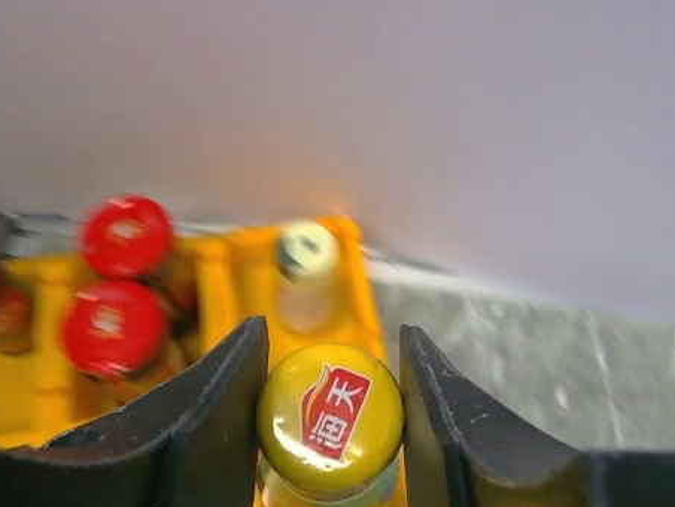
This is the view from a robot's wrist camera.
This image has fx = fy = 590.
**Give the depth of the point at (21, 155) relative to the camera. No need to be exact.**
Approximately 20 in.

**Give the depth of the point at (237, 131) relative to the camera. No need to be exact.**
Approximately 17 in.

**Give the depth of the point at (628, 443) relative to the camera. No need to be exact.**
Approximately 19 in.

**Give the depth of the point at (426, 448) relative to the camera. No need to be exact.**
Approximately 3 in.

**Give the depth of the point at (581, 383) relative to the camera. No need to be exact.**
Approximately 20 in.

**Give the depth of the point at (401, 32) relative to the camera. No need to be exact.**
Approximately 13 in.

